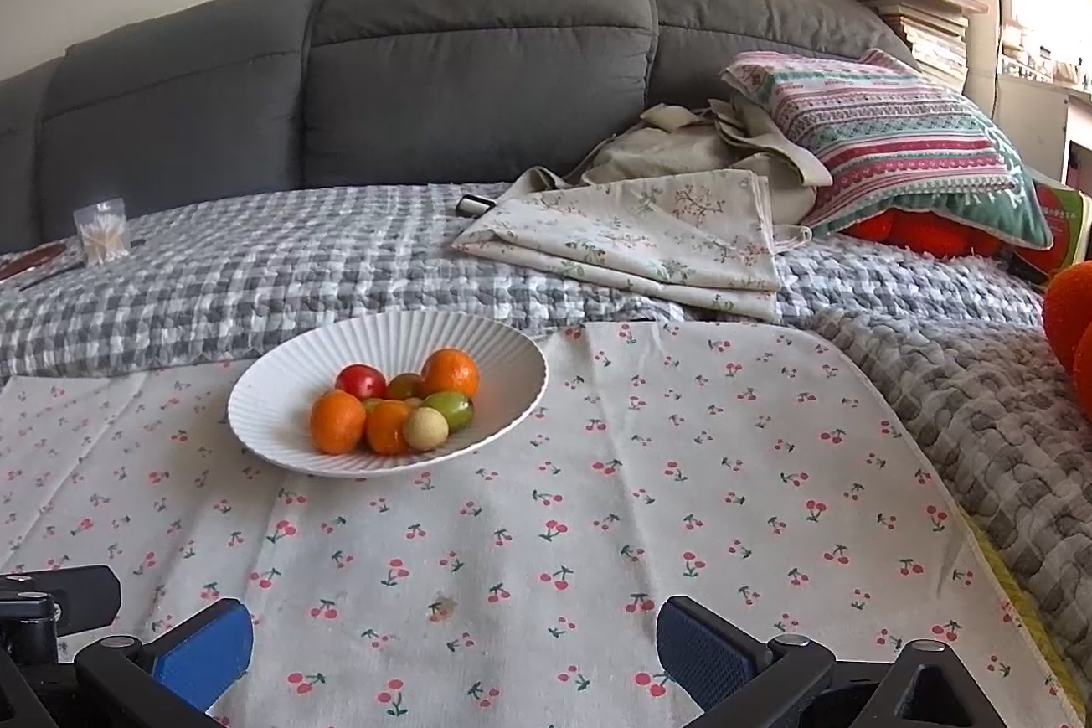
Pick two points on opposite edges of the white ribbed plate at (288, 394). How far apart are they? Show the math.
True size: about 21.3 cm
Edges: (233, 432), (543, 356)
Apparent size = sqrt((543 - 233)^2 + (432 - 356)^2) = 319 px
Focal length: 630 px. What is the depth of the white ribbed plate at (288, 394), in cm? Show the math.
Distance = focal length * true size / apparent size = 630 * 21.3 / 319 = 42.1 cm
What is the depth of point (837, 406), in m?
0.374
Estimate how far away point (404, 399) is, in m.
0.429
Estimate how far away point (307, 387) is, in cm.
45.5
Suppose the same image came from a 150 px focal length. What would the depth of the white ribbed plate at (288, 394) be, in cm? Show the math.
Distance = focal length * true size / apparent size = 150 * 21.3 / 319 = 10.0 cm
